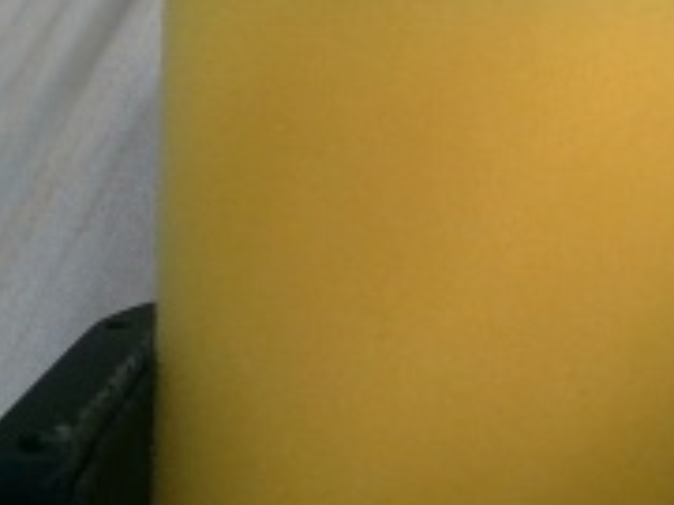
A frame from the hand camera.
Prompt: Depth reading at point (623, 181)?
Response: 3.2 inches

Prompt: What distance separates point (76, 461) from the camera?
Response: 2.7 inches

Prompt: Find the depth of point (260, 450).
Response: 3.2 inches

Prompt: Let me check the distance from point (219, 72) to point (260, 450).
Response: 1.5 inches

Prompt: camera to point (278, 28) distance pls
Response: 3.4 inches

